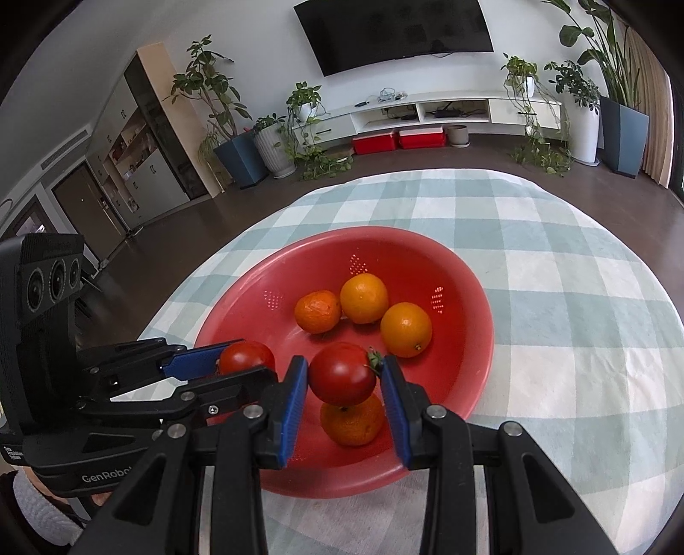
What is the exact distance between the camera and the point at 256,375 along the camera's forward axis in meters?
0.124

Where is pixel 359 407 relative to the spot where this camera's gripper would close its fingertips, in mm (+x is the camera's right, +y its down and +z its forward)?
(8, 25, 7)

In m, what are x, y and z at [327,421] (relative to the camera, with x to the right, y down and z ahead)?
(-0.009, 0.072, 0.139)

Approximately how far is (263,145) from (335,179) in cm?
83.1

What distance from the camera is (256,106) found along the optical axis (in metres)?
1.887

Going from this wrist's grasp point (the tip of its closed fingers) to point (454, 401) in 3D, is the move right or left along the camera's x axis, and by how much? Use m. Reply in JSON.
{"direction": "right", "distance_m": 0.047}

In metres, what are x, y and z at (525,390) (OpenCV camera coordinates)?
(0.119, 0.061, 0.133)

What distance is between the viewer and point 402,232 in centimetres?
19.1

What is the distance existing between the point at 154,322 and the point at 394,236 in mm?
367

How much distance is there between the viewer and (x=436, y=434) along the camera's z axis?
0.071 m

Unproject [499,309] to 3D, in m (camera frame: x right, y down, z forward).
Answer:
(0.124, 0.010, 0.180)

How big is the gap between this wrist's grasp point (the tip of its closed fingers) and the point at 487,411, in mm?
96

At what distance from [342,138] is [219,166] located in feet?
4.884

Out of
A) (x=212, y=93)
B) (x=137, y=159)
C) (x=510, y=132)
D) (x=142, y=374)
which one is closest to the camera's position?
(x=142, y=374)

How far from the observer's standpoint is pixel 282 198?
1811 mm

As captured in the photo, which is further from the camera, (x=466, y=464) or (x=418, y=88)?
(x=418, y=88)

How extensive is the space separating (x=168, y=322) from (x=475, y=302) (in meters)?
0.365

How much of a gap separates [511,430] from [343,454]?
0.329ft

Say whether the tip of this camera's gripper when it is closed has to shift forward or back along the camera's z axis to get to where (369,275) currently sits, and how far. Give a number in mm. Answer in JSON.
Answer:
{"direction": "forward", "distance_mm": 72}

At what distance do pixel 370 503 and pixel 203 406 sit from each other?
110 mm

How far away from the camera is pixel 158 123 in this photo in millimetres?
2004

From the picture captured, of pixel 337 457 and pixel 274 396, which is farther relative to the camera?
pixel 337 457

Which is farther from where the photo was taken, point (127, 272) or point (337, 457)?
point (127, 272)

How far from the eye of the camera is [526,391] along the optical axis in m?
0.132

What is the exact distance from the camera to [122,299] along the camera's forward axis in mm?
1900

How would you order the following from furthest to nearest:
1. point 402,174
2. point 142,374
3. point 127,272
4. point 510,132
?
1. point 127,272
2. point 510,132
3. point 402,174
4. point 142,374

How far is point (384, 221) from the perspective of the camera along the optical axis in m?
0.309
